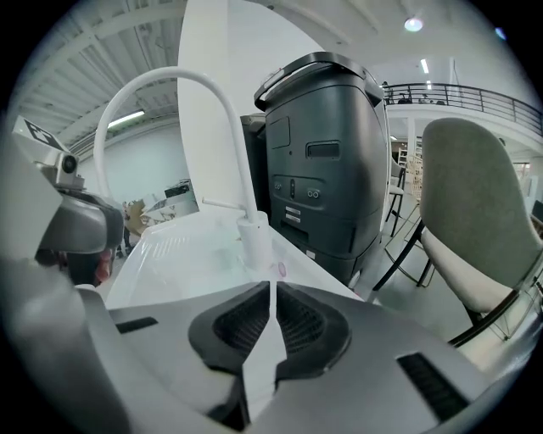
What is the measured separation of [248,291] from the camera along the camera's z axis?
0.300ft

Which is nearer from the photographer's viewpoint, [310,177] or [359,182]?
[359,182]

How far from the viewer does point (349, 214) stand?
408 millimetres

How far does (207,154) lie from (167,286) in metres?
0.54

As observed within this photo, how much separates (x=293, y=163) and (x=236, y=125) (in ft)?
1.31

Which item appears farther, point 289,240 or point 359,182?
point 289,240

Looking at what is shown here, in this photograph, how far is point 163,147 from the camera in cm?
241.8

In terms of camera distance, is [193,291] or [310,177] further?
[310,177]

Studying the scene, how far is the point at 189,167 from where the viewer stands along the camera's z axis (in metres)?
0.48

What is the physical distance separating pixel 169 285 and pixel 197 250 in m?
0.16

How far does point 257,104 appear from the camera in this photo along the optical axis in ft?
1.68

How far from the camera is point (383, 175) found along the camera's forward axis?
0.43 m

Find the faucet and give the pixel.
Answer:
(161, 76)

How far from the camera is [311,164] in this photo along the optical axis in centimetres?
43.2

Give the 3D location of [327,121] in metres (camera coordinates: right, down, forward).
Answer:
(0.170, -0.302, 0.328)

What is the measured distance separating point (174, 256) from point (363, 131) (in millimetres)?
721

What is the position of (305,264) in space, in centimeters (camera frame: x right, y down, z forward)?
(5.8, 8.3, 22.0)

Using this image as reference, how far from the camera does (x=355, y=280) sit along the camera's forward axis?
0.57 m
